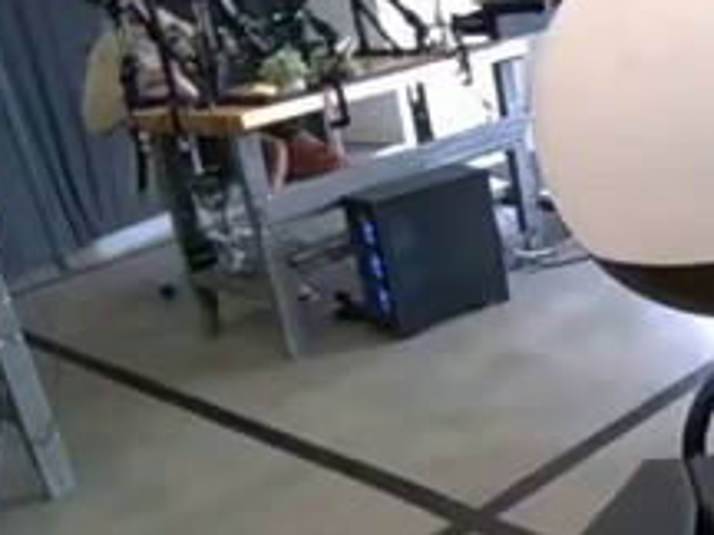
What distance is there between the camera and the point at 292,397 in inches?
133.60

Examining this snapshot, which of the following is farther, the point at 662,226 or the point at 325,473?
the point at 325,473

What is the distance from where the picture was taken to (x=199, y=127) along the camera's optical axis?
3.580 m

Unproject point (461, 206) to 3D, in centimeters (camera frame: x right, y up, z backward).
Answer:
(36.0, 20.6, -365.1)

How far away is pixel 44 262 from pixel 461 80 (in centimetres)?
213.0

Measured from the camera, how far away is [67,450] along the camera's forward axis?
340.7 centimetres

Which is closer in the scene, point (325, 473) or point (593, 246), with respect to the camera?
point (593, 246)

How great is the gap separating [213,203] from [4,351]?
47.47 inches

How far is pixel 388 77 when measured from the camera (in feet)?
11.920

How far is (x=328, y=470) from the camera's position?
2.858 m

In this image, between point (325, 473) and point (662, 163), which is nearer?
point (662, 163)

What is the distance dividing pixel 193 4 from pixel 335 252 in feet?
3.160

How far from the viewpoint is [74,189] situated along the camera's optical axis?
5061 mm

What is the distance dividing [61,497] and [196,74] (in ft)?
4.690

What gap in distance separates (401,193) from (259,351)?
0.774 metres

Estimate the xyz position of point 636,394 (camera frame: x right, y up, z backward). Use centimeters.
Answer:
(75.7, -34.6, -282.9)

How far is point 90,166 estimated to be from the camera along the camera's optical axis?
5.105 m

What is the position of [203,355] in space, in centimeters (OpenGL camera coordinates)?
(-51.5, -31.2, -395.8)

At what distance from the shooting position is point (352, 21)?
163.26 inches

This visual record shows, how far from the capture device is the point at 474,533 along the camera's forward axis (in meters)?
2.374

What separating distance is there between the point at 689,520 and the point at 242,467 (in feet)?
9.812
